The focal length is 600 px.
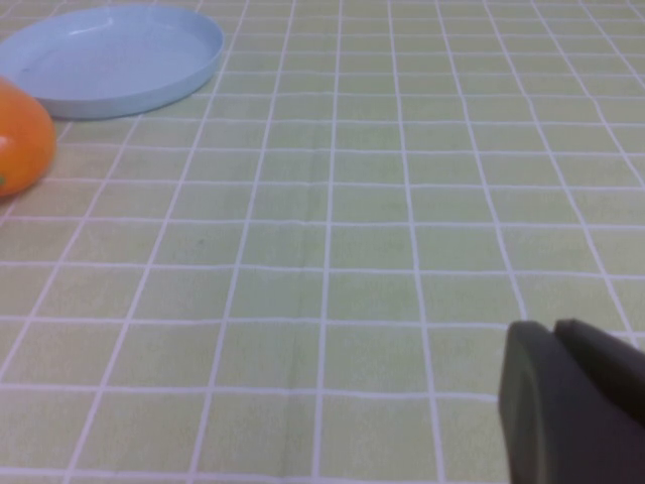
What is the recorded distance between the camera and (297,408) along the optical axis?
0.246 meters

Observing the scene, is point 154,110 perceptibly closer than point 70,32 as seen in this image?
Yes

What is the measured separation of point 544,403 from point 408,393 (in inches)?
6.67

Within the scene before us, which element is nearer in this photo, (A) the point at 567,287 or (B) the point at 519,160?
(A) the point at 567,287

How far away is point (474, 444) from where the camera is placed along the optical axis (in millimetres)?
236

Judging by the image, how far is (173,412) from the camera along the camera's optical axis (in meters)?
0.243

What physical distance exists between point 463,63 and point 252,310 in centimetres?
29.2

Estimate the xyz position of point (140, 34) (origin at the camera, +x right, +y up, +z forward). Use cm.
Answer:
(-14.4, 17.8, 50.9)

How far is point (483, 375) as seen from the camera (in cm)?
25.9

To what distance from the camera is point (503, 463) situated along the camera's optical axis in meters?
0.230

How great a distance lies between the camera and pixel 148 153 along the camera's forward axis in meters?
0.383

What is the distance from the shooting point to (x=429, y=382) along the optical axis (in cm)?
25.6

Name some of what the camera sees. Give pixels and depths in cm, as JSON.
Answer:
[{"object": "blue plate", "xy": [111, 55], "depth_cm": 48.2}, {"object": "mango", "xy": [22, 149], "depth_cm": 32.8}]

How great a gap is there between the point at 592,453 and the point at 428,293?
220mm

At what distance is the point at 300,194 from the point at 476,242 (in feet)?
0.335

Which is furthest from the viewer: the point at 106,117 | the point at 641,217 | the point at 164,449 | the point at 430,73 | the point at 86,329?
the point at 430,73

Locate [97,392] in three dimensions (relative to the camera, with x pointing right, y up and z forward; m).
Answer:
(-0.088, -0.059, 0.250)

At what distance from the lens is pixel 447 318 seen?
28.2cm
